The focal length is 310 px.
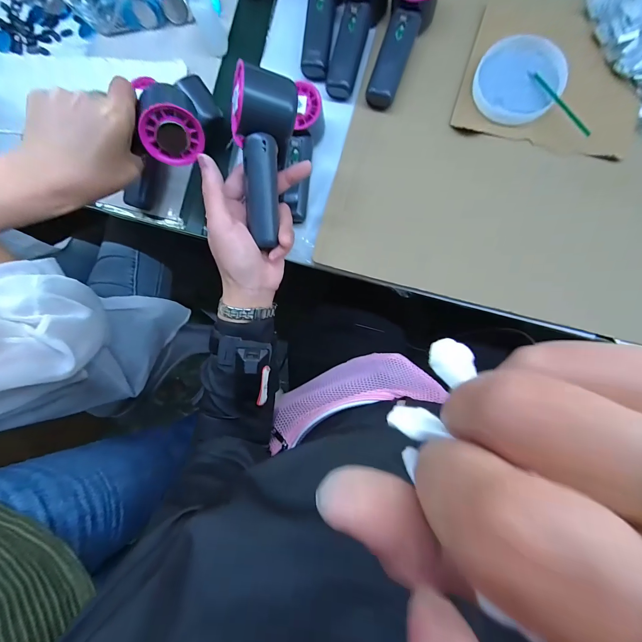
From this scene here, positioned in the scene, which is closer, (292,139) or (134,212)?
(292,139)

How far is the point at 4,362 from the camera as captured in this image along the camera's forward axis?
1.106ft

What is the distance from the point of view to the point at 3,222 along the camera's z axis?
23.8cm

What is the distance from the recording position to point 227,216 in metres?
0.287

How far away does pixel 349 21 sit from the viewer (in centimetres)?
38.6

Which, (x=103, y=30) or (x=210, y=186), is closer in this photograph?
(x=210, y=186)

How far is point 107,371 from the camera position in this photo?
1.782 ft

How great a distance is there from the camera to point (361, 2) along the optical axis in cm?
37.9

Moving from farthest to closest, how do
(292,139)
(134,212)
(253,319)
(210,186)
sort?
1. (134,212)
2. (292,139)
3. (253,319)
4. (210,186)

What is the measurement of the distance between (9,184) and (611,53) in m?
0.630

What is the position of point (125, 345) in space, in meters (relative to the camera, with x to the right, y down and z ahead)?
(-0.374, 0.046, 0.584)

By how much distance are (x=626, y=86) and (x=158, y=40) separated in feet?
2.040

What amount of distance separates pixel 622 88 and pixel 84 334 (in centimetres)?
74.9

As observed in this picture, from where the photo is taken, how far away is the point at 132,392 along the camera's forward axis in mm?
596

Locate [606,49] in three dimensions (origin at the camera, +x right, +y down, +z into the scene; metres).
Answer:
(0.347, -0.330, 0.371)

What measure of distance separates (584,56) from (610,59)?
0.030 meters

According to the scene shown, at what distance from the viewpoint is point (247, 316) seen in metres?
0.321

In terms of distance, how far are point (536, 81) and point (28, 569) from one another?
76.0 cm

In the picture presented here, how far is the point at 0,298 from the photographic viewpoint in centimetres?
37.1

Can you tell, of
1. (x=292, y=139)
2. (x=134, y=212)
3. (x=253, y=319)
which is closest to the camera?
(x=253, y=319)

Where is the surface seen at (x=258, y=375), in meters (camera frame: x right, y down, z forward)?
(-0.061, 0.054, 0.300)

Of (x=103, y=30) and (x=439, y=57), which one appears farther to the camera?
(x=103, y=30)

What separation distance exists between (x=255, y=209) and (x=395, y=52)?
0.922ft
